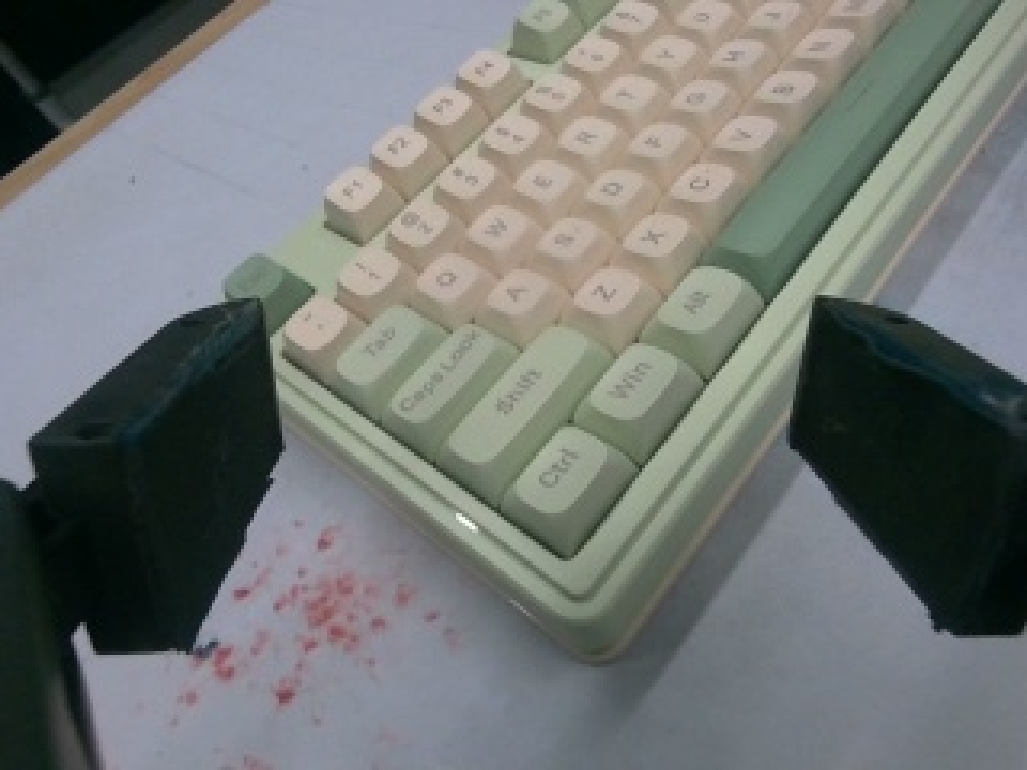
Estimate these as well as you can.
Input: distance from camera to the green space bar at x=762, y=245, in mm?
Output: 149 millimetres
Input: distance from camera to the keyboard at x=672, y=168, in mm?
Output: 173 millimetres
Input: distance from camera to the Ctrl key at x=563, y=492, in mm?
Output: 130 millimetres
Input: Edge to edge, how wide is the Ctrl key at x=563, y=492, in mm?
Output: 17 millimetres
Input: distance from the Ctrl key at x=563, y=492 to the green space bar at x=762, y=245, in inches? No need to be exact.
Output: 3 inches
